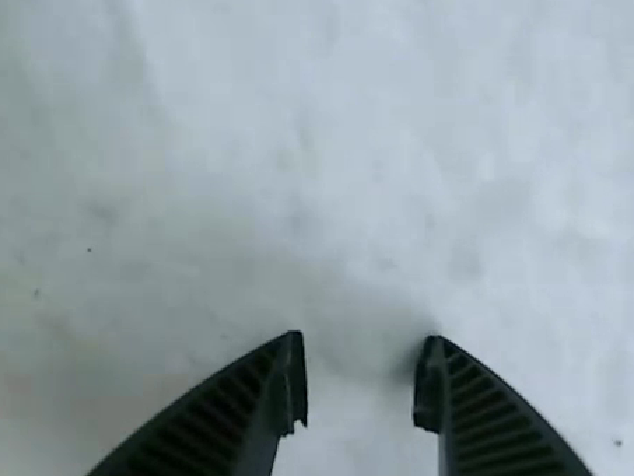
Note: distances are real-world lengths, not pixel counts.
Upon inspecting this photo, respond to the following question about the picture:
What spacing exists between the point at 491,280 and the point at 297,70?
2.40 inches

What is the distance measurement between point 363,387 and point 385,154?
0.053 m

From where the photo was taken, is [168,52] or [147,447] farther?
[168,52]

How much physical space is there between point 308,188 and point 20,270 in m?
0.067

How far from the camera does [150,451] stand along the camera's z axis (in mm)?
97

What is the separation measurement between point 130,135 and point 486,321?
0.285 feet

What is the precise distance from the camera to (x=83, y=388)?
147 millimetres

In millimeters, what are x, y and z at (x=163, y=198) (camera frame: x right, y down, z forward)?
(-33, -9, 137)

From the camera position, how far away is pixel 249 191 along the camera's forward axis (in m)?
0.136

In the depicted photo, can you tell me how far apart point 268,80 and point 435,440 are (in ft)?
0.293

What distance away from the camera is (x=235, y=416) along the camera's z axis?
0.108 m

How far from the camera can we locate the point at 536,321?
138mm

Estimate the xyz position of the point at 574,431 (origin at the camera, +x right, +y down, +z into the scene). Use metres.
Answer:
(0.060, 0.045, 0.144)

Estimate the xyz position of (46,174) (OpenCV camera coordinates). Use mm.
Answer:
(-58, -14, 137)

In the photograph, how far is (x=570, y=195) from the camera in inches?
5.22

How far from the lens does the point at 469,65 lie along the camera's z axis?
0.128m

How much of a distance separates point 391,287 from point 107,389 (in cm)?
7.0

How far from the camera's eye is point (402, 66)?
0.424 feet

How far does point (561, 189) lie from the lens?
0.132 m

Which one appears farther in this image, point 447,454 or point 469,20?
point 469,20

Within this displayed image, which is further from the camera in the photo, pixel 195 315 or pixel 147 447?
pixel 195 315
